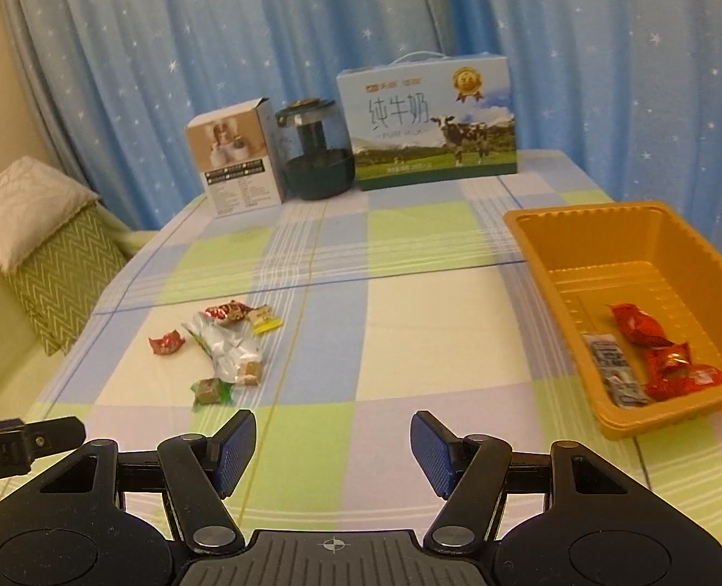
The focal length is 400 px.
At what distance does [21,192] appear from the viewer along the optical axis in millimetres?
944

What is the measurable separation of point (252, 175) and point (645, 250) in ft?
1.98

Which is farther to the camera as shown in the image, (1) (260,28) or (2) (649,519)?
(1) (260,28)

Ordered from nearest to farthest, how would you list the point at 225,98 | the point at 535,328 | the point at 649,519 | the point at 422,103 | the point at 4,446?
1. the point at 649,519
2. the point at 4,446
3. the point at 535,328
4. the point at 422,103
5. the point at 225,98

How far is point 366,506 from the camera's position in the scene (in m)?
0.25

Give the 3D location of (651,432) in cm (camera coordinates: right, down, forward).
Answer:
(22.1, 9.8, 23.6)

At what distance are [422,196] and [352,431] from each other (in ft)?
1.37

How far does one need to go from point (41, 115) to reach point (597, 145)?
1821mm

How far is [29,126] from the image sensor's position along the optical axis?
113.2 cm

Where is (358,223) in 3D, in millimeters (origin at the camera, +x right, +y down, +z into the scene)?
(-3, -99, 576)

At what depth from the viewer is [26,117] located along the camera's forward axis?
3.644ft

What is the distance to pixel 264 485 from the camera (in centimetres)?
26.9

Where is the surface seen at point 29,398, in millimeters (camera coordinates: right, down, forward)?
(-977, 296, 887)

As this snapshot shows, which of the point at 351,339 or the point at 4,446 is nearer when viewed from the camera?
the point at 4,446

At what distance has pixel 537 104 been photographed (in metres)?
0.72

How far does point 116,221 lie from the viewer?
52.14 inches

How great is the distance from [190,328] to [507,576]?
41.8cm

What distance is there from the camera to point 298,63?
84.1 cm

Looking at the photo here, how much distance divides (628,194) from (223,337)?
2.817 ft

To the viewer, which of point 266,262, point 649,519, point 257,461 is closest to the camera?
point 649,519

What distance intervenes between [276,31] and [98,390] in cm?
84.6

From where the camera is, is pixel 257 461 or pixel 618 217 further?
pixel 618 217

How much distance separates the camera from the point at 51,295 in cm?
98.0
